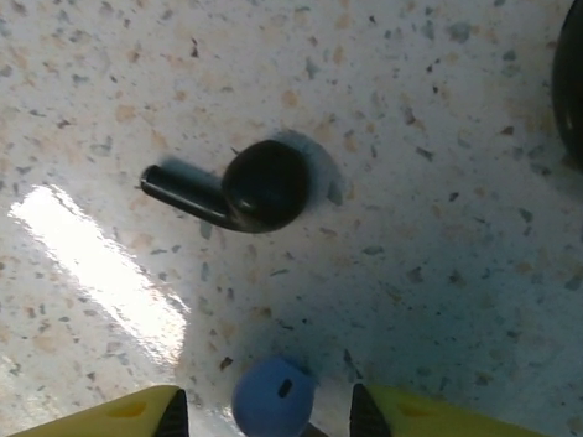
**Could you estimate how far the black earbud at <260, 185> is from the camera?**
8.4 cm

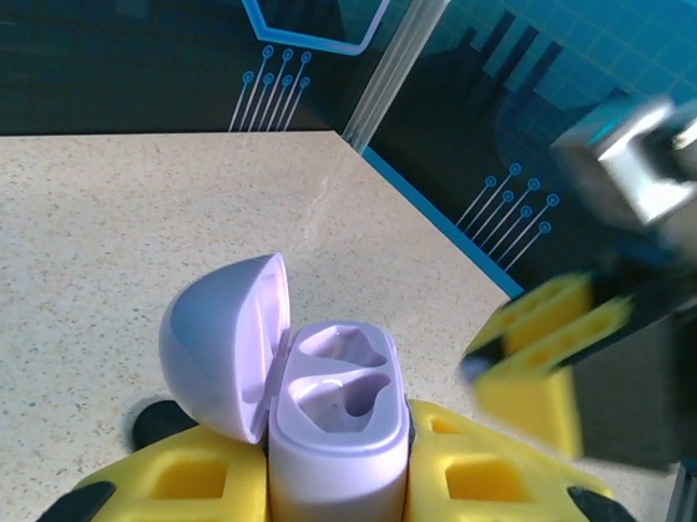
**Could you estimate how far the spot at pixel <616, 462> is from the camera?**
17.2 cm

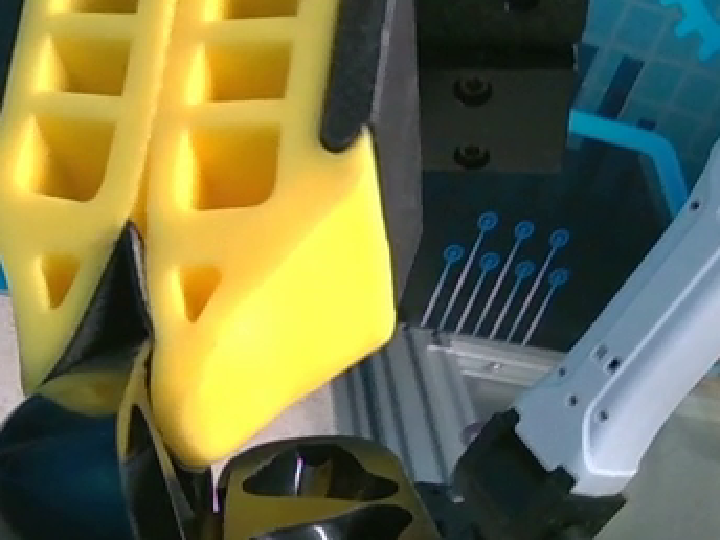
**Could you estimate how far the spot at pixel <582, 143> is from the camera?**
71.6 cm

